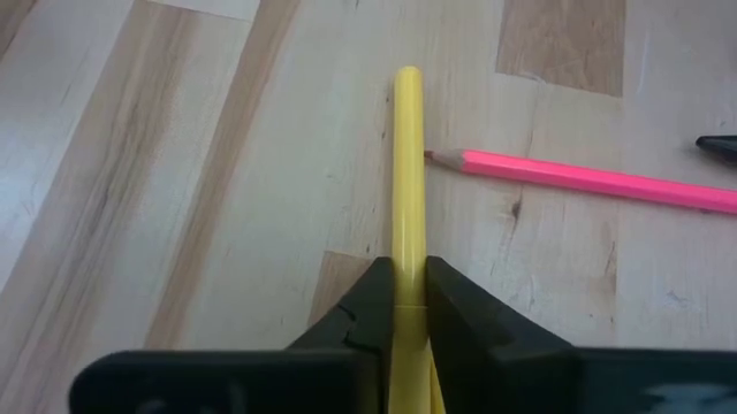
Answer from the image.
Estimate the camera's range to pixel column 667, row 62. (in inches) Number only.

4.8

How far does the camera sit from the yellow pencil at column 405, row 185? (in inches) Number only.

3.9

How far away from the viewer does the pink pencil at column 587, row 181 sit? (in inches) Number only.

4.2

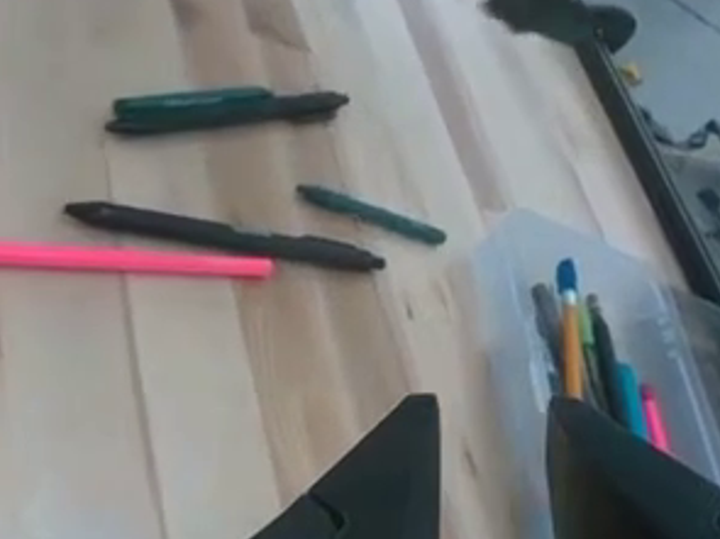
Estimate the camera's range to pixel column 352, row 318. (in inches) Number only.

13.8

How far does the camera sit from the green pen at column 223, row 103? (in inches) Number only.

14.3

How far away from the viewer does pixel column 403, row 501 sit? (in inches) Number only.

2.9

